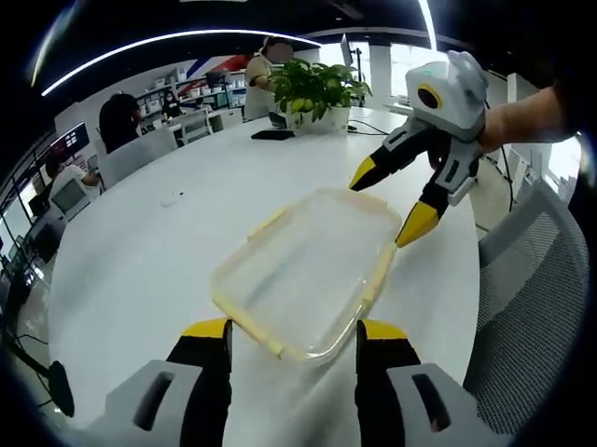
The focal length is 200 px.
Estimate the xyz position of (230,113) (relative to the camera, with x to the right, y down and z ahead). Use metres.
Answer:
(-1.081, -1.955, 2.738)

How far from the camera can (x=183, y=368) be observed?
0.052m

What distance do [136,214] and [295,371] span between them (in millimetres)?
472

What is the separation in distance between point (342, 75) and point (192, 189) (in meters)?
0.607

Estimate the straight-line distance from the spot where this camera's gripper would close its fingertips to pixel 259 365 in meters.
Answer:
0.080

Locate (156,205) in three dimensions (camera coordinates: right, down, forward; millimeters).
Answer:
(-331, -59, 380)

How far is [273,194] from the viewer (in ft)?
1.177

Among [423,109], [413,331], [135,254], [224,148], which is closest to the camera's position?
[423,109]

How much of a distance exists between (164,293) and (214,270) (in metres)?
0.077

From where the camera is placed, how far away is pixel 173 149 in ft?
2.755

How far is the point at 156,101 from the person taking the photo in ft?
11.567

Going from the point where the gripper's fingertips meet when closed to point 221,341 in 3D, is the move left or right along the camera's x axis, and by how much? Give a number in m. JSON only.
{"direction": "left", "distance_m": 0.033}

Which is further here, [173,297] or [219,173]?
[219,173]

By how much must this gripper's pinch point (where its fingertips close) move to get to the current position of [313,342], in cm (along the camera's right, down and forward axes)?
(1.7, 3.9, 1.5)

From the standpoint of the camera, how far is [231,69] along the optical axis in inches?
160.59

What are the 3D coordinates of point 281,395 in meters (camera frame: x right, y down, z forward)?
(-0.012, 0.140, 0.123)

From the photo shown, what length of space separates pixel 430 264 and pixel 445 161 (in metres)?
0.139

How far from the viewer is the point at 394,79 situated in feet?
11.385

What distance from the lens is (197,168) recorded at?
52.4 cm

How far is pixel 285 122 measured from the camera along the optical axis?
0.756m

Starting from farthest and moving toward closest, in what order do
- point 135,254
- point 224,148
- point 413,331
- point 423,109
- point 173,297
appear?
point 224,148 > point 135,254 > point 173,297 > point 413,331 > point 423,109

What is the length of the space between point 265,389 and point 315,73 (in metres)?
0.796

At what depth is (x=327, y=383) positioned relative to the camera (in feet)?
0.424

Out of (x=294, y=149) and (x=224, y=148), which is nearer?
(x=294, y=149)

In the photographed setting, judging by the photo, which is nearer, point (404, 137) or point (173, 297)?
point (404, 137)

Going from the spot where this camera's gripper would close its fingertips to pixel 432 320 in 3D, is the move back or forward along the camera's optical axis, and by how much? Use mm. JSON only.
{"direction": "forward", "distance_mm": 33}

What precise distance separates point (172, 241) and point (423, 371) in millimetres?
343
